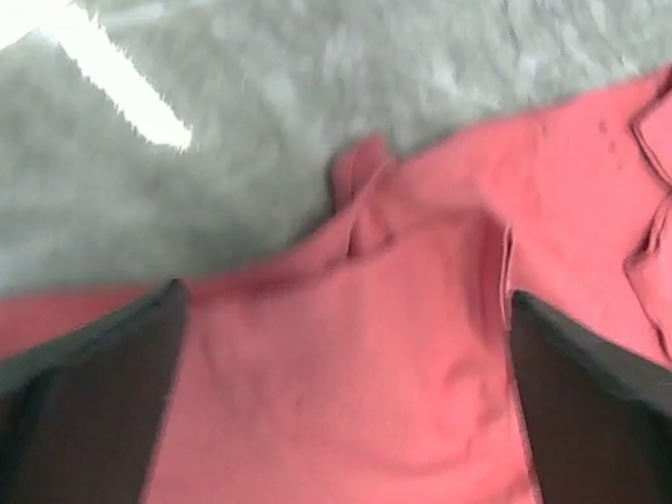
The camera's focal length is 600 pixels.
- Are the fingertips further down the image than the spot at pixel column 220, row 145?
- Yes.
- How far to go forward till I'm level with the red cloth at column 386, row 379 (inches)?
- Approximately 2.3 in.
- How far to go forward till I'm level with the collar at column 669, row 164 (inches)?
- Approximately 7.5 in.
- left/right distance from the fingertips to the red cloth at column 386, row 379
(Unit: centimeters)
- About 1.5 cm to the right, I think.
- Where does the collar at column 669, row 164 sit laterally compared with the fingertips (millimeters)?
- Should be 193 mm to the right.
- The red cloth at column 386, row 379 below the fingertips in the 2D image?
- Yes.
